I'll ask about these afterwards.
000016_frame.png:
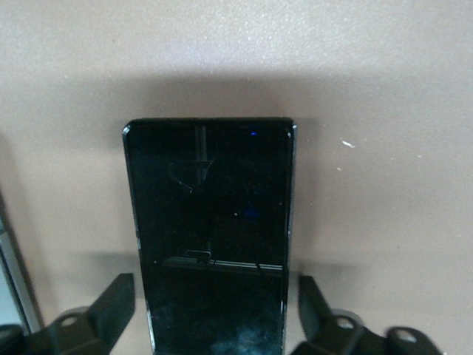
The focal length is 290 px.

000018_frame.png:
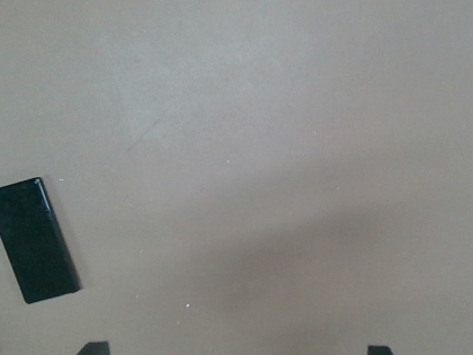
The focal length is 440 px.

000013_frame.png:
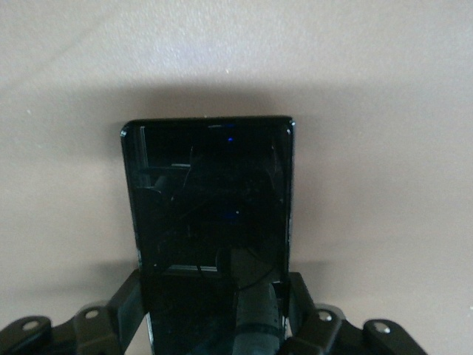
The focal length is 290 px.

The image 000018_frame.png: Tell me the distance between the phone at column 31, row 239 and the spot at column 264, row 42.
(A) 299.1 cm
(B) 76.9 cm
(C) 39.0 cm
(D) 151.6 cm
C
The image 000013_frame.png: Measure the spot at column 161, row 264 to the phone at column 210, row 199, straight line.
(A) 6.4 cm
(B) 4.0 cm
B
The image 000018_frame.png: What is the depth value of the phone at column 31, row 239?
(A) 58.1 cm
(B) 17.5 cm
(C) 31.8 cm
A
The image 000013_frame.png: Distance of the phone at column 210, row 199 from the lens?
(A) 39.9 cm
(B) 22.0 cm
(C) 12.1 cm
C
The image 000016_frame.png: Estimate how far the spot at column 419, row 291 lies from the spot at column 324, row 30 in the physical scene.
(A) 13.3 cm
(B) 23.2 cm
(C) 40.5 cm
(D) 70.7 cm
A
